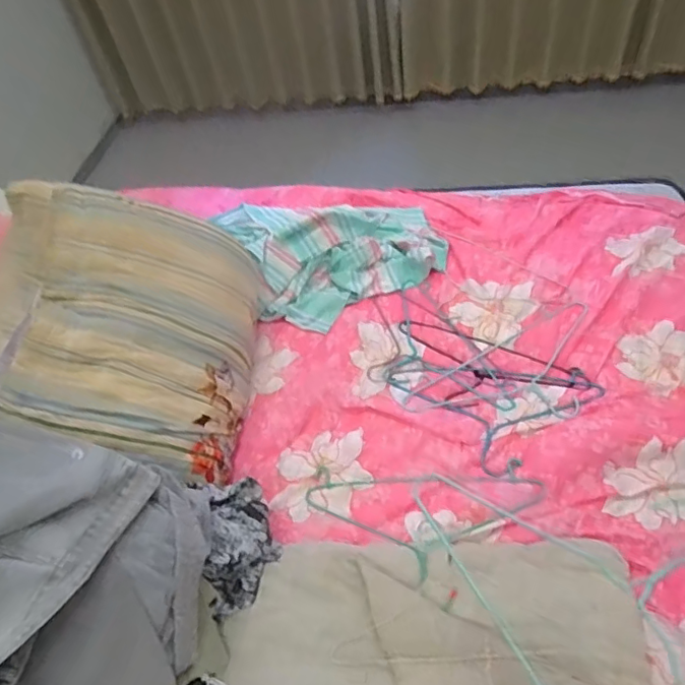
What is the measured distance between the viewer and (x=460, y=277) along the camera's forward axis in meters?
1.35

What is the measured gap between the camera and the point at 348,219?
1.42 meters

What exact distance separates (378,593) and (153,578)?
330mm

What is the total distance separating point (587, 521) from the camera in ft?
3.13

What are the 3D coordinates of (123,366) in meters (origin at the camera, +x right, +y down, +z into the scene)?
(-0.380, 0.041, 0.994)

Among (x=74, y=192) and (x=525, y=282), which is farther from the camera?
(x=525, y=282)

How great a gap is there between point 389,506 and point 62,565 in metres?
0.54

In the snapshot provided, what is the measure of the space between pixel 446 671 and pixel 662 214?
3.953 feet

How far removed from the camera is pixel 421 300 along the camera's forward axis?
52.04 inches

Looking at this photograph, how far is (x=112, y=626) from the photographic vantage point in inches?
29.43

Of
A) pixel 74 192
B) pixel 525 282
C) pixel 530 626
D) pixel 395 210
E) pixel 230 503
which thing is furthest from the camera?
pixel 395 210

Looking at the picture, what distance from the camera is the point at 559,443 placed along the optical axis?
1015mm

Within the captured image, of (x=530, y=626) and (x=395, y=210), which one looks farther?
(x=395, y=210)

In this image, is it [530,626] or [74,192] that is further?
[74,192]

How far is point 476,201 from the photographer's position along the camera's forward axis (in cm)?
157.3

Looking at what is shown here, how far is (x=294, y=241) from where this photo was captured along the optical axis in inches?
53.69

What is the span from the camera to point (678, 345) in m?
1.17

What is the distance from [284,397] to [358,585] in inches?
17.08

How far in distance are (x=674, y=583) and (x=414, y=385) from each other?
21.75 inches

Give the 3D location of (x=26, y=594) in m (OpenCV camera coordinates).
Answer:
(-0.381, 0.304, 0.692)

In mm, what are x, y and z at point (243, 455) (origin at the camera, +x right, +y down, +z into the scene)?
(-195, 222, 1125)

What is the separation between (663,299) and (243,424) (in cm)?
94.7

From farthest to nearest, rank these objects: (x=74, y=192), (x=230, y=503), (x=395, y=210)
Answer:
(x=395, y=210) → (x=74, y=192) → (x=230, y=503)
